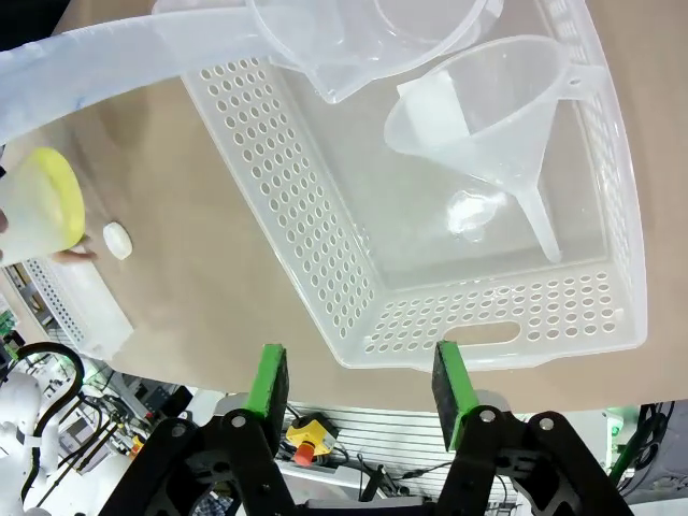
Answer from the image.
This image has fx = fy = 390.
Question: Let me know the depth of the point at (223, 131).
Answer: about 22.2 centimeters

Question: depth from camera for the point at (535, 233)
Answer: about 25.0 centimeters

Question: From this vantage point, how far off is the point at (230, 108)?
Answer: about 22.7 centimeters

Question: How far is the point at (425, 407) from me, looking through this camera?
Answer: about 40.2 centimeters

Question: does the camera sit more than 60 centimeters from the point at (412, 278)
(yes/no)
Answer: no

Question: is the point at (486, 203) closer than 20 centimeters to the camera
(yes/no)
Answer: no

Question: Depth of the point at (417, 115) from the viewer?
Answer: about 24.3 centimeters

